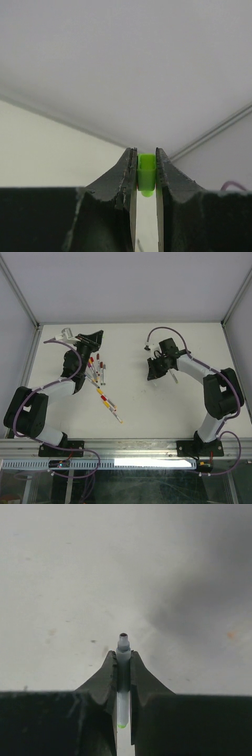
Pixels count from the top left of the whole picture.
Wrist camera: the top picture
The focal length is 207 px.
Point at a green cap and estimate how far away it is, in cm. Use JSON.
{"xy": [146, 177], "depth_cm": 12.0}
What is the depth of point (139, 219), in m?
0.544
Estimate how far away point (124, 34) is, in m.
0.432
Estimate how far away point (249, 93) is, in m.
0.767
